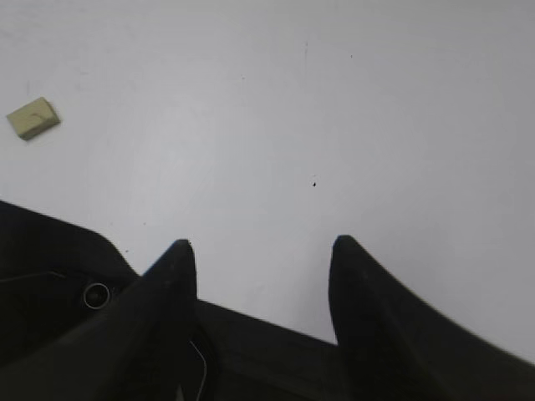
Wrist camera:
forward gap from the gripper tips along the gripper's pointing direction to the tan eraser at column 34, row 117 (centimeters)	22.2
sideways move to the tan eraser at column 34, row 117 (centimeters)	left 17.6
